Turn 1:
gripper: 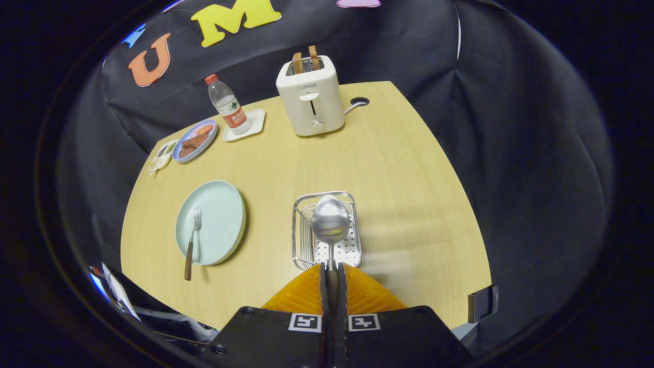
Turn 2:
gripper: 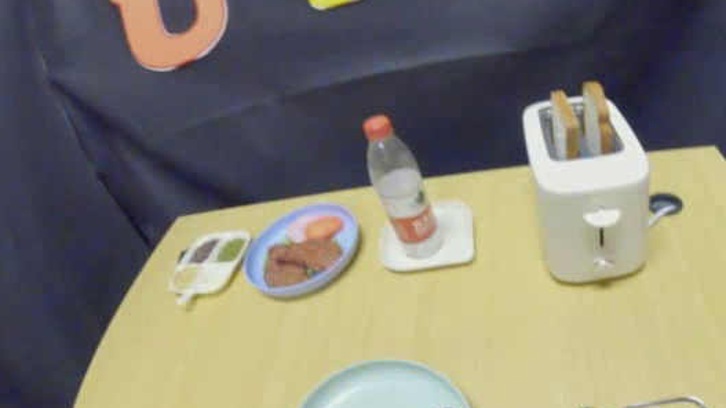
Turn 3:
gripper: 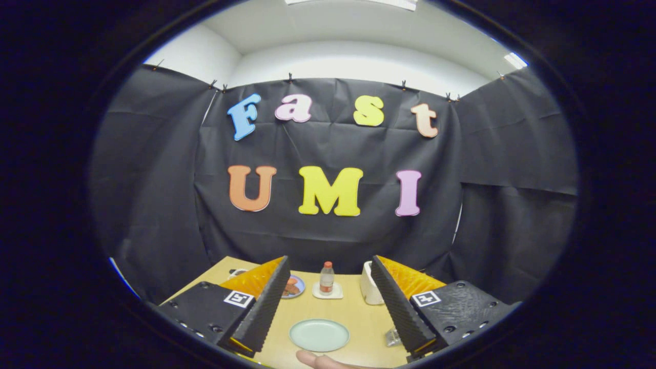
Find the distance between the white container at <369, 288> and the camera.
21.3 inches
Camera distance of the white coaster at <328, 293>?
23.1 inches
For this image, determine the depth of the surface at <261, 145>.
36.0 inches
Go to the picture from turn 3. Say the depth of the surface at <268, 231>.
35.7 inches
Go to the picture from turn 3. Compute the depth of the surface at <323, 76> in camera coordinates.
36.7 inches
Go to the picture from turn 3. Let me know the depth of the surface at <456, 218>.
34.4 inches
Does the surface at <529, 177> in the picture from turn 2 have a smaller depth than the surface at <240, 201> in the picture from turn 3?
Yes
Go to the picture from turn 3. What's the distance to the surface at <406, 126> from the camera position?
36.2 inches
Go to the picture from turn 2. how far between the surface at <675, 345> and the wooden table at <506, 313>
7.9 inches
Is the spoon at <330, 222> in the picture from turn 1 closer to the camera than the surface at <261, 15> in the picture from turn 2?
Yes
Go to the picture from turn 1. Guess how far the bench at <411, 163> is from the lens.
13.6 inches
